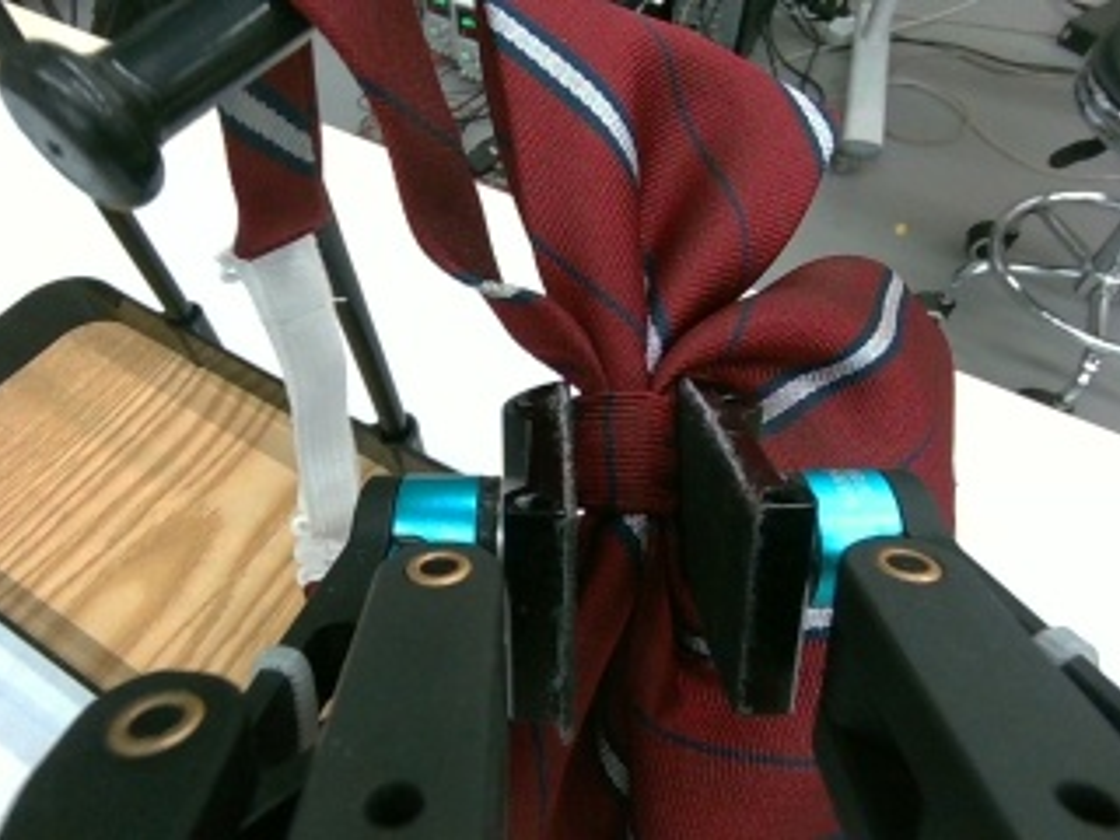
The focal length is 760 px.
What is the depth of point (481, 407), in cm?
27.3
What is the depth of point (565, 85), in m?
0.091
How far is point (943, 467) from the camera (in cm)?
11.6
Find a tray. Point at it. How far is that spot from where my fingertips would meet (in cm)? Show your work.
Where the fingertips would meet: at (606, 463), depth ≈ 11.2 cm
Tray: at (68, 467), depth ≈ 24.5 cm
Forward = object depth - fingertip depth = 24.5 - 11.2 = 13.3 cm
Right of the fingertips ≈ -16.3 cm
Down from the fingertips ≈ 0.9 cm
Straight-line distance = sqrt(forward^2 + right^2 + down^2) = sqrt(13.3^2 + (-16.3)^2 + 0.9^2) = 21.1 cm
